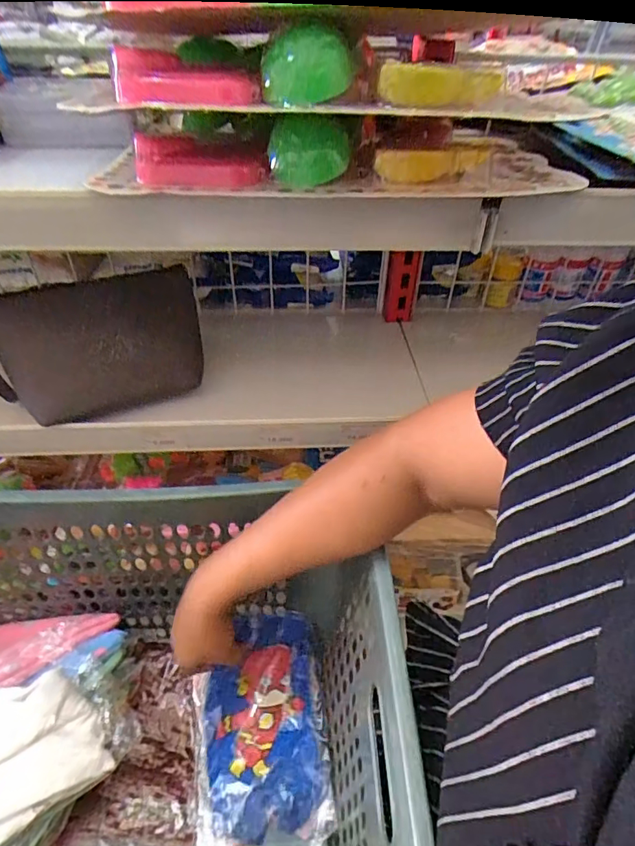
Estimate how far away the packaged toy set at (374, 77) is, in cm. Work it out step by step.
Edge pixels: (62, 101), (603, 112)
Actual size ≈ 36.6 cm
Size in pixels = √((603 - 62)² + (112 - 101)²) = 541 px
Focal length ≈ 490 px
Distance = focal length × actual size / size in pixels = 490 × 36.6 / 541 = 33.1 cm
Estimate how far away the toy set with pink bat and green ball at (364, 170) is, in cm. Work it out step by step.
Edge pixels: (131, 161), (568, 170)
Actual size ≈ 32.1 cm
Size in pixels = √((568 - 131)² + (170 - 161)²) = 437 px
Distance = focal length × actual size / size in pixels = 490 × 32.1 / 437 = 36.0 cm
